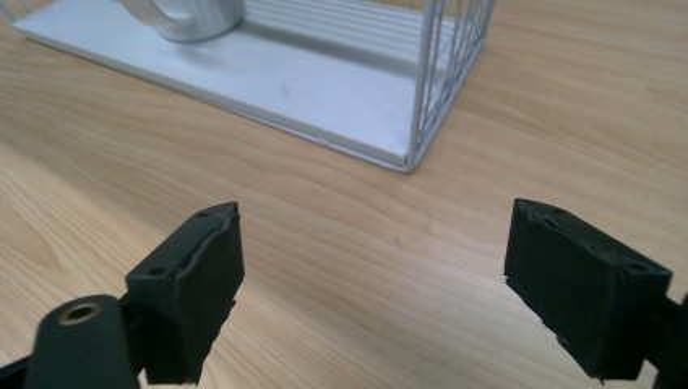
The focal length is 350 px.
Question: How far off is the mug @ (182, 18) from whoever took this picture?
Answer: 266 millimetres.

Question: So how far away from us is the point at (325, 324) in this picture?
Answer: 164 millimetres.

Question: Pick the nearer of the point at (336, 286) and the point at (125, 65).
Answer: The point at (336, 286).

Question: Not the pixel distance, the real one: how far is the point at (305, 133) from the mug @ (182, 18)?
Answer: 140 millimetres.

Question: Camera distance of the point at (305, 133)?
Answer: 231 millimetres.

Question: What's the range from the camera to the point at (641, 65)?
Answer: 257 millimetres.

